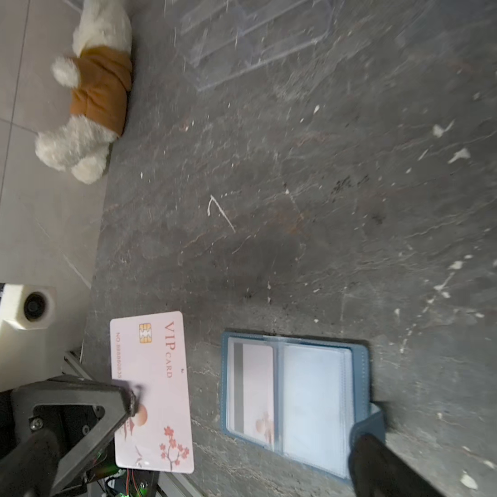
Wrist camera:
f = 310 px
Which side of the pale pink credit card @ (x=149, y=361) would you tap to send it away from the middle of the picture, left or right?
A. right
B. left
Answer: A.
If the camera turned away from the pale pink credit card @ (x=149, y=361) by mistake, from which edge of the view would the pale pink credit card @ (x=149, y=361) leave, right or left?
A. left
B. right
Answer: A.
